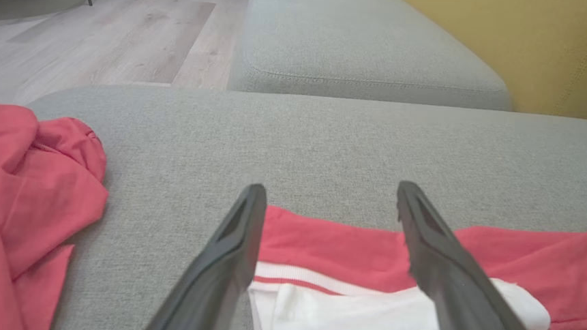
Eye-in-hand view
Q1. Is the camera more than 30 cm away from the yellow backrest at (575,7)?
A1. yes

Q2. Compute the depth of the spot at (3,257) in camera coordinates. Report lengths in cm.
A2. 18.0 cm or so.

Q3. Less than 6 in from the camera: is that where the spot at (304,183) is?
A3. no

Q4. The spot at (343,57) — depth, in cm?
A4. Close to 60.7 cm.

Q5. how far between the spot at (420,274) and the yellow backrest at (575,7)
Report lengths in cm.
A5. Close to 72.7 cm.

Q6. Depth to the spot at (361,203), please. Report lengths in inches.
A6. 10.2 in, roughly.

